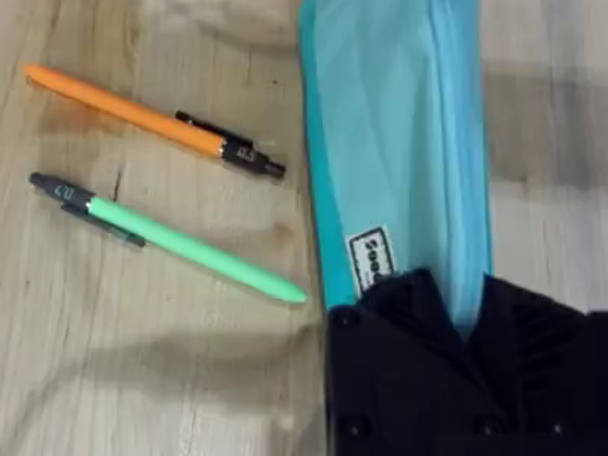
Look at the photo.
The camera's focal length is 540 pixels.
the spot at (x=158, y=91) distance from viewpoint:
293 millimetres.
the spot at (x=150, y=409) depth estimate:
243 millimetres.
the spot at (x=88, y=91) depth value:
282 millimetres.
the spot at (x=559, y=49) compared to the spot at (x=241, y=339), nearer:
The spot at (x=241, y=339).
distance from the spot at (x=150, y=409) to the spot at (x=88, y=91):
162 millimetres.
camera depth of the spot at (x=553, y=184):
285 millimetres.
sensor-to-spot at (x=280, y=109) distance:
292 millimetres.
